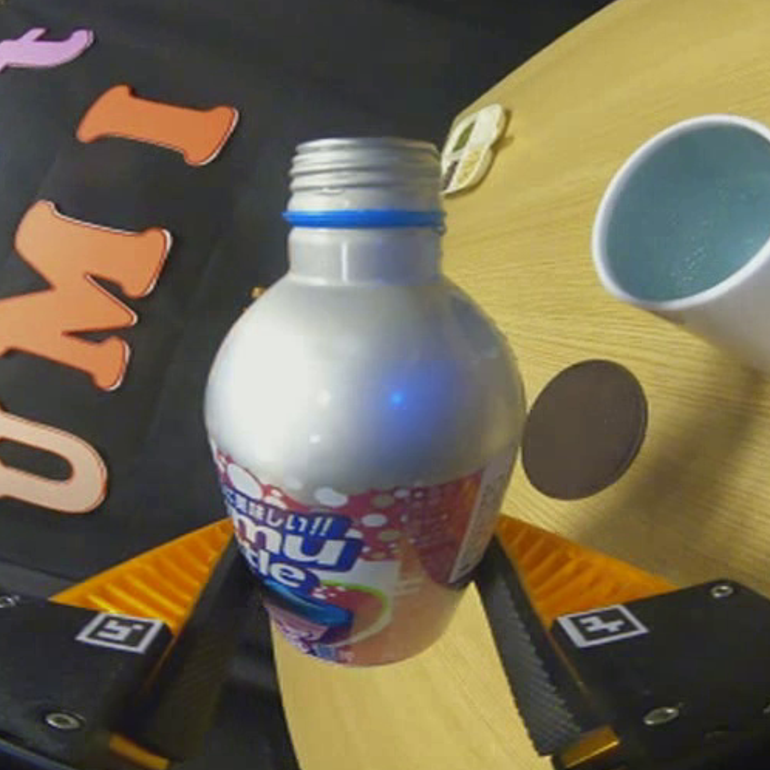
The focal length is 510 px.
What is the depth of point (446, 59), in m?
0.666
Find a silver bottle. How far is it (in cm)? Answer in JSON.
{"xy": [364, 405], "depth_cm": 8.2}
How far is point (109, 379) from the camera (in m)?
0.721
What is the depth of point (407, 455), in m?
0.083
